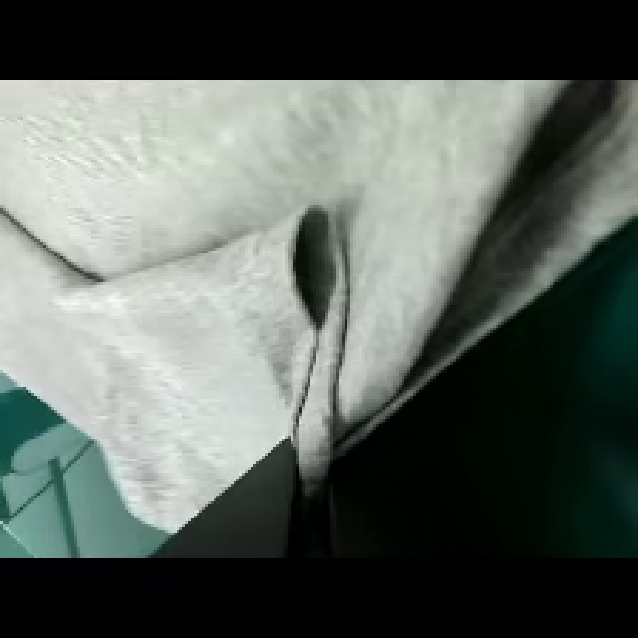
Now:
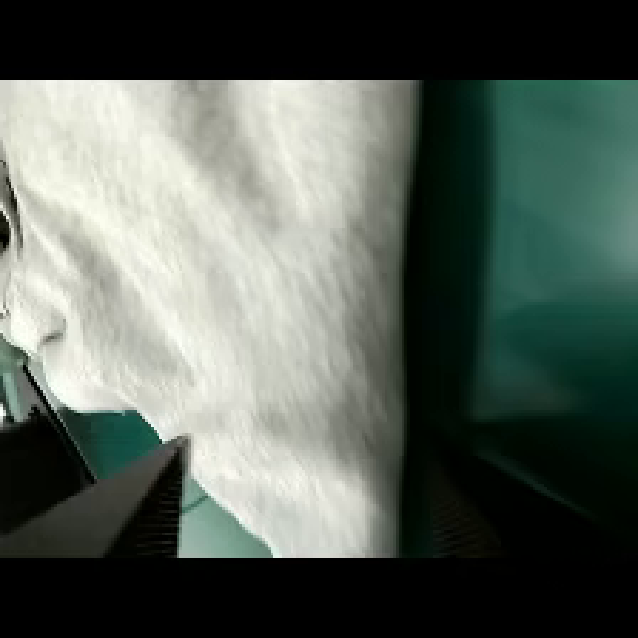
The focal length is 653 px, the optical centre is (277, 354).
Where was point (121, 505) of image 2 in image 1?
on the gripper
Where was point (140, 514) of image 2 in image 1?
on the gripper
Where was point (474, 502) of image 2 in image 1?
on the gripper
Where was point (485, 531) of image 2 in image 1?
on the gripper
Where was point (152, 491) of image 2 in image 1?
on the gripper
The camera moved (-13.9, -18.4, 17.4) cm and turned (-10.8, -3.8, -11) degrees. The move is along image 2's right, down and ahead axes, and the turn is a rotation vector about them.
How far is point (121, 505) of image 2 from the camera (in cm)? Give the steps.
Same point in image 1: it moves with the camera, so can't triangulate
Depth: about 12.1 cm
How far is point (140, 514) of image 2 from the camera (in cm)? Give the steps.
Same point in image 1: it moves with the camera, so can't triangulate
Depth: about 12.5 cm
